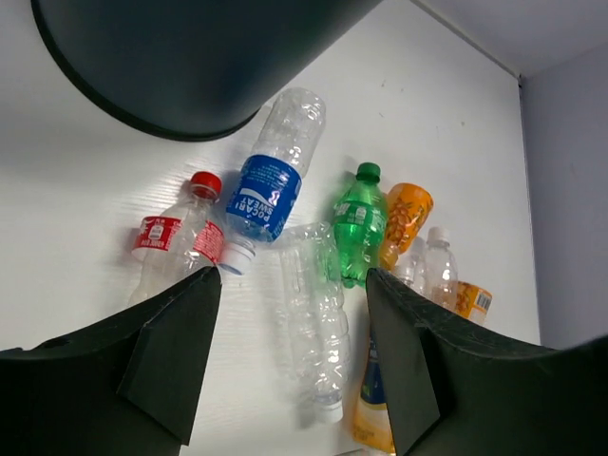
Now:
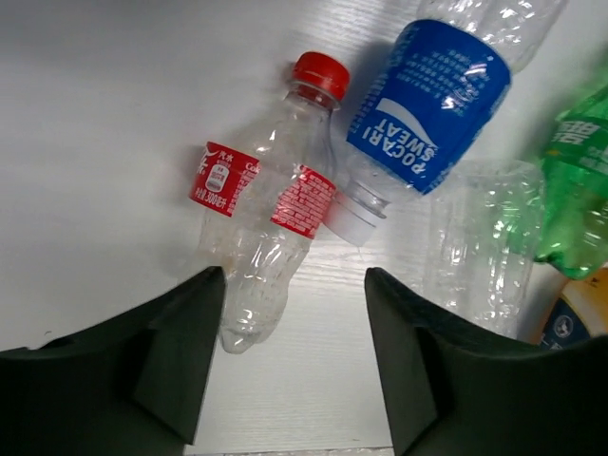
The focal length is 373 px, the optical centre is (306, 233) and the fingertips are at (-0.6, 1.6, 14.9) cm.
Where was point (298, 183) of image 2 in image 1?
[205, 229]
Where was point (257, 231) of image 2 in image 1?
[185, 256]
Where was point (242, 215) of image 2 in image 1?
[175, 248]
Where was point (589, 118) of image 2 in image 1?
[345, 201]
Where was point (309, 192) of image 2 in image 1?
[211, 235]
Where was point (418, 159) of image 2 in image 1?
[265, 213]
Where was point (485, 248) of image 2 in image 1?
[314, 274]
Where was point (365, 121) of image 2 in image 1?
[235, 200]
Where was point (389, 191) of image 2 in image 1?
[254, 238]
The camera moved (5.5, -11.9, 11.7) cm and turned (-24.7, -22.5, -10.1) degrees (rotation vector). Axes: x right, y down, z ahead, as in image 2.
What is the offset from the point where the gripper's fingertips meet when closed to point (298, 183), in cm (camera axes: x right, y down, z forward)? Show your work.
In image 1: (205, 229)
Lens distortion: small
Corrected for the turn = (205, 229) rotated by (24.7, 22.5, 10.1) degrees = (371, 51)
Parallax in y = 51 − 183 = -132 px
Pixels from centre = 51 − 233 = -182 px
Depth = (focal length × move down − pixels from centre × move ahead) / parallax = (373 × (-11.9) − (-182) × 11.7) / (-132) = (-4438.7 − (-2129.4)) / (-132) = -2309.3 / (-132) = 17.5 cm
Right of the camera = (x − centre x) × depth / focal length = (298 − 306) × 17.5 / 373 = -0.4 cm
Down from the camera = (y − centre y) × depth / focal length = (183 − 233) × 17.5 / 373 = -2.3 cm
From the fingertips = (right, down, depth) − fingertips = (-0.4, -2.3, 17.5) − (-0.6, 1.6, 14.9) = (0.2, -3.9, 2.6) cm
Would the fingertips close on that exact spot? no
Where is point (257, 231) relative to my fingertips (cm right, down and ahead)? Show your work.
In image 1: (185, 256)
Lens distortion: small
Corrected for the turn = (185, 256) rotated by (24.7, 22.5, 10.1) degrees = (346, 81)
Parallax in y = 81 − 231 = -150 px
Pixels from centre = 81 − 233 = -152 px
Depth = (focal length × move down − pixels from centre × move ahead) / parallax = (373 × (-11.9) − (-152) × 11.7) / (-150) = (-4438.7 − (-1778.4)) / (-150) = -2660.3 / (-150) = 17.7 cm
Right of the camera = (x − centre x) × depth / focal length = (257 − 306) × 17.7 / 373 = -2.3 cm
Down from the camera = (y − centre y) × depth / focal length = (231 − 233) × 17.7 / 373 = -0.1 cm
From the fingertips = (right, down, depth) − fingertips = (-2.3, -0.1, 17.7) − (-0.6, 1.6, 14.9) = (-1.7, -1.7, 2.8) cm
Would the fingertips close on that exact spot? no
